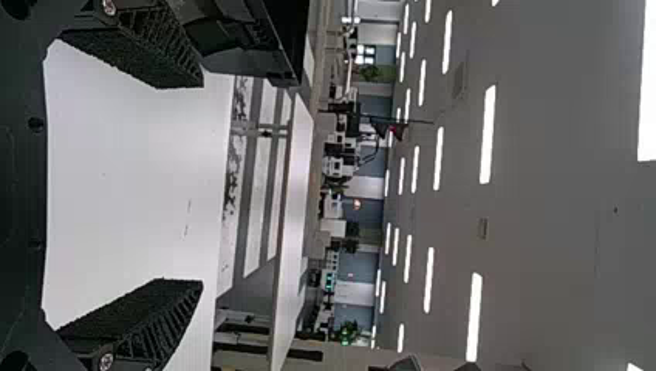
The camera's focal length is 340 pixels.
Which one's nearer, the surface at (449, 30) or the surface at (526, 112)? the surface at (526, 112)
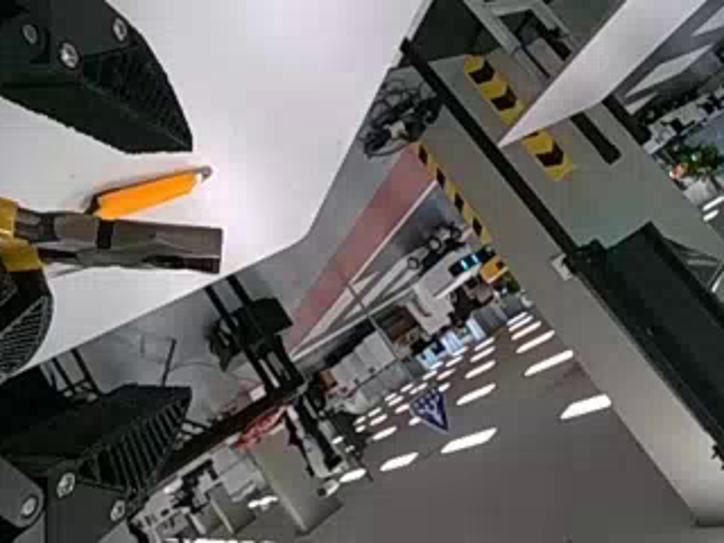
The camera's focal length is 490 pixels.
Which one's nearer, the surface at (354, 263) or the surface at (265, 143)? the surface at (265, 143)
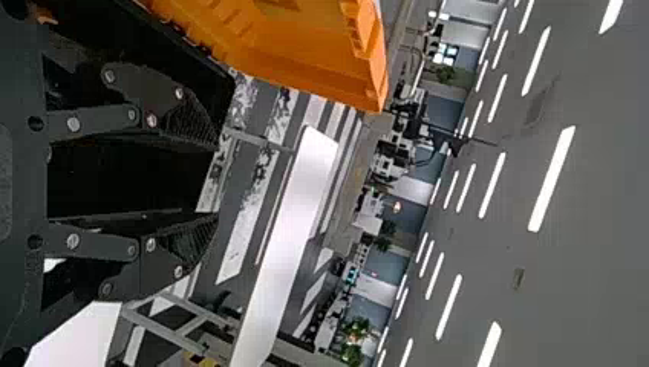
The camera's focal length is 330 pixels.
Which one's nearer, the surface at (250, 326) or the surface at (642, 176)? the surface at (250, 326)
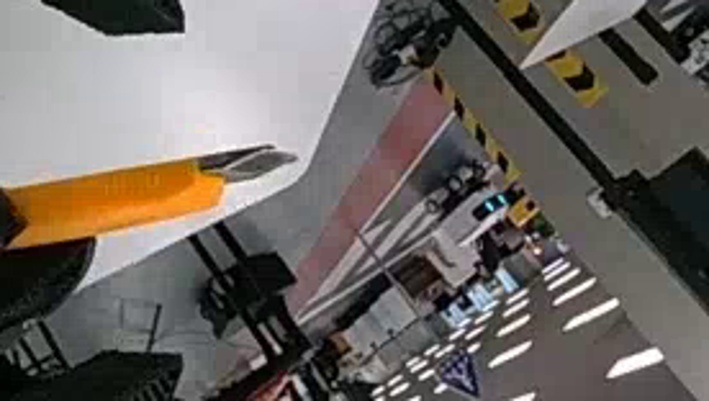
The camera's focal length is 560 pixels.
Which one's nearer, the surface at (368, 212) or the surface at (633, 68)? the surface at (633, 68)
